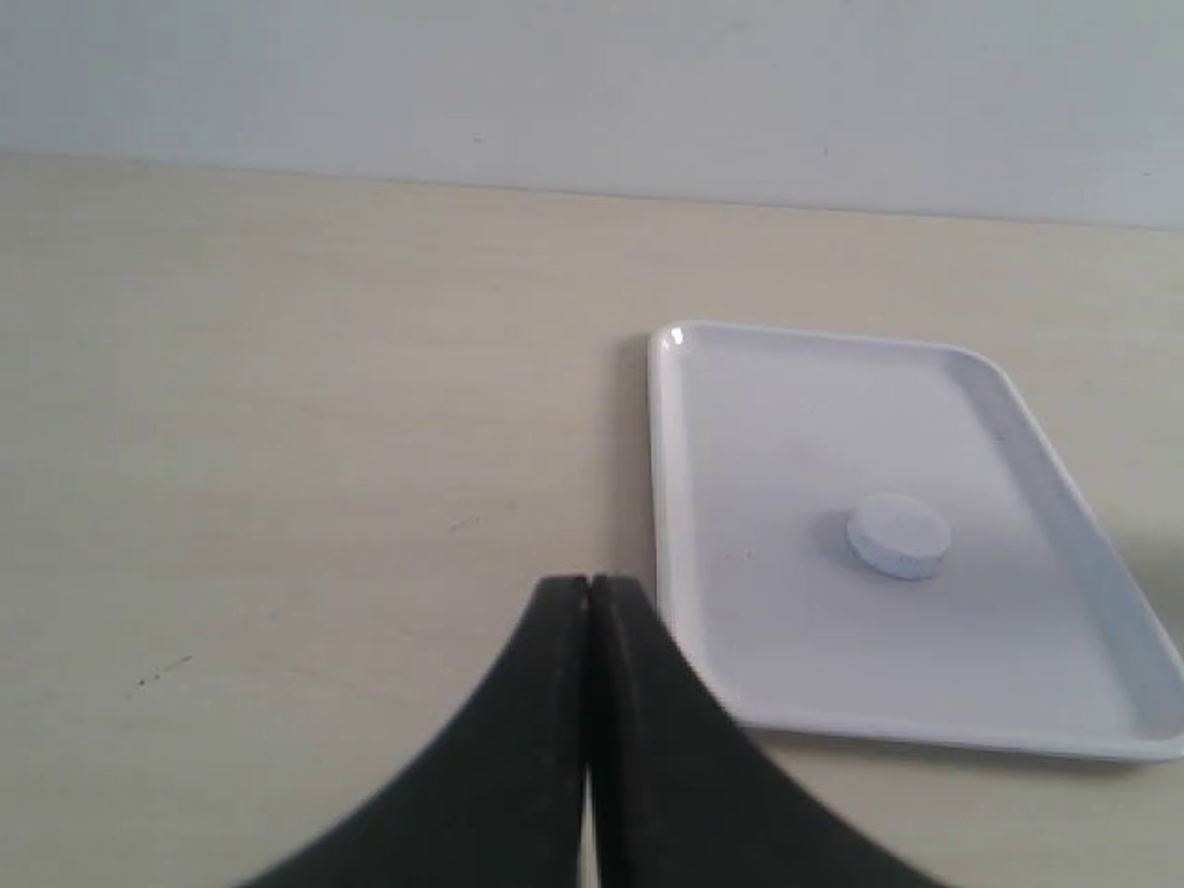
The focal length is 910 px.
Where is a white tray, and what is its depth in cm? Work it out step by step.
Location: (1033, 648)
Opposite edges: (658, 518), (1120, 560)
Size in the image = √((1120 - 658)² + (560 - 518)²) = 464 px
Real size ≈ 18.3 cm
Distance = focal length × real size / size in the image = 910 × 18.3 / 464 = 35.9 cm
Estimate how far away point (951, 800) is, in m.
0.28
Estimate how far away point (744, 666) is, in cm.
31.7
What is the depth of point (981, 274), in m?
0.60
